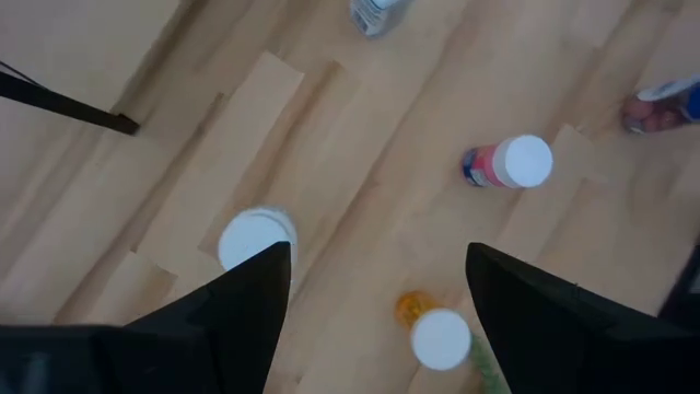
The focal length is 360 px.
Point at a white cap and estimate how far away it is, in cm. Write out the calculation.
Pixel: (441, 335)
Opposite edges: (441, 309), (441, 370)
Apparent span = 370 − 309 = 61 px
Actual span ≈ 4.7 cm
Distance = focal length × actual span / apparent span = 360 × 4.7 / 61 = 27.7 cm
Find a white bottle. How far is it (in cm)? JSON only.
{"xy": [375, 20], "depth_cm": 28.6}
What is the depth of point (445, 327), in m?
0.27
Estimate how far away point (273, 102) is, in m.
0.31
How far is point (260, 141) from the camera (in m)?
0.31
